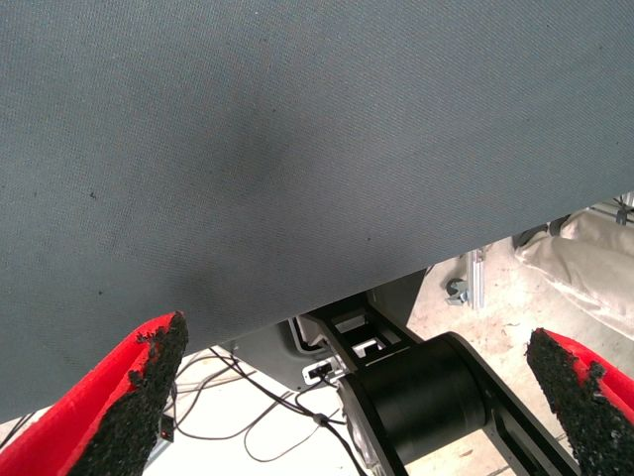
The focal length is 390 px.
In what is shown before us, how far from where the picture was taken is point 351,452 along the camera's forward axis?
21.49 inches

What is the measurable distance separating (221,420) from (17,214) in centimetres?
138.4

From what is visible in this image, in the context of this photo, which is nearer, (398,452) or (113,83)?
(113,83)

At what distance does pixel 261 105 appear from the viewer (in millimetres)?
142

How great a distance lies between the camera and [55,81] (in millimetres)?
119

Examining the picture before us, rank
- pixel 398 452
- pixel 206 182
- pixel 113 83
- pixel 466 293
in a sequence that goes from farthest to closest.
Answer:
pixel 466 293 → pixel 398 452 → pixel 206 182 → pixel 113 83

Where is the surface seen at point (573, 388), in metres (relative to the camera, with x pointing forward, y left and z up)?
(0.080, -0.052, -0.031)

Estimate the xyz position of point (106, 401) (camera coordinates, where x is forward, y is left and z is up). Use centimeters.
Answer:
(6.8, 3.9, -2.8)

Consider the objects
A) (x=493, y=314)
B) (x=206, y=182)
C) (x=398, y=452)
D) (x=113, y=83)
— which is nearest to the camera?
(x=113, y=83)

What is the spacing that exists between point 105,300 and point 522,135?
0.200m

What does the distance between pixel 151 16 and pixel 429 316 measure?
1461 millimetres

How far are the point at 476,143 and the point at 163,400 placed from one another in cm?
16.4

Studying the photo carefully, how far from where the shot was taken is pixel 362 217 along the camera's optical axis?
174mm

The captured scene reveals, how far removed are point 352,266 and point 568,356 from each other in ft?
0.354

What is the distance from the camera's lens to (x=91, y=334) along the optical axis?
0.153m

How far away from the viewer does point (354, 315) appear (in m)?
0.766

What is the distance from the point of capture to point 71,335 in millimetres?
151

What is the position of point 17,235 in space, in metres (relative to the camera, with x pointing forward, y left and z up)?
(0.132, 0.106, 0.002)

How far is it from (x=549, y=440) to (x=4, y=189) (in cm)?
44.8

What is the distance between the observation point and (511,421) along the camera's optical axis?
16.20 inches

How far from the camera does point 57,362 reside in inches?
6.01

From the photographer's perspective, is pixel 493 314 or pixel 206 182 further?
pixel 493 314

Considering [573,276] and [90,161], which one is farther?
[573,276]
